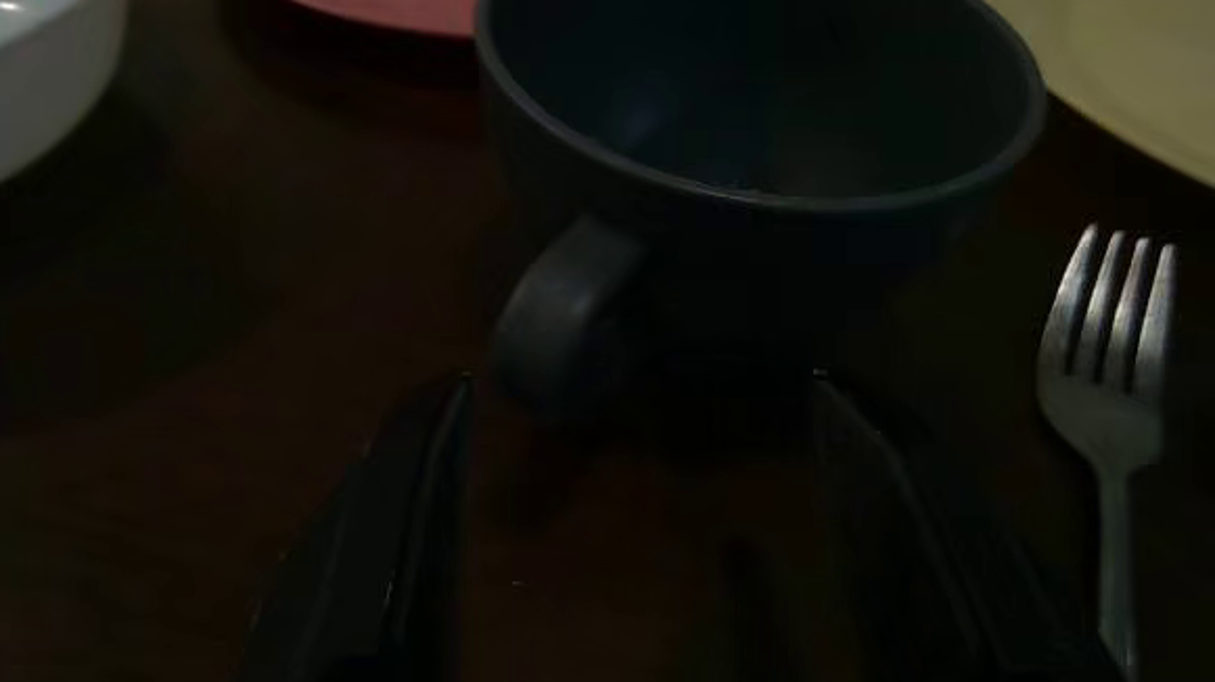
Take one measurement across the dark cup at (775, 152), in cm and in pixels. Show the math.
True size ≈ 8.7 cm
Endpoints: (505, 167), (1033, 138)
Size in the image = √((1033 - 505)² + (167 - 138)²) = 529 px
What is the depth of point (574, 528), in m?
0.155
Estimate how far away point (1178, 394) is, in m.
0.182
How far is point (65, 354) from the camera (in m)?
0.175
